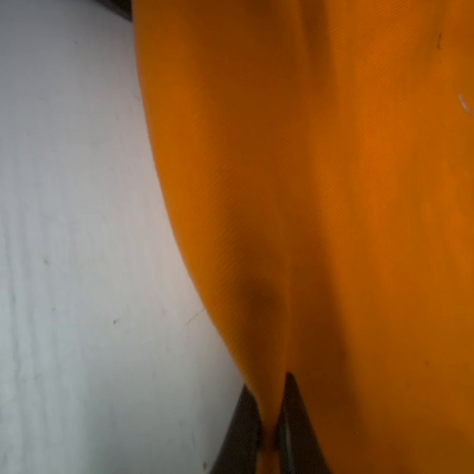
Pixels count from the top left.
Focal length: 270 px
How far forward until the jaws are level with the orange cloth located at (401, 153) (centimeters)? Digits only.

7.5

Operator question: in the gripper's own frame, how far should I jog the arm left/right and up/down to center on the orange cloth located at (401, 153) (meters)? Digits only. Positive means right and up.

(+0.067, +0.062)

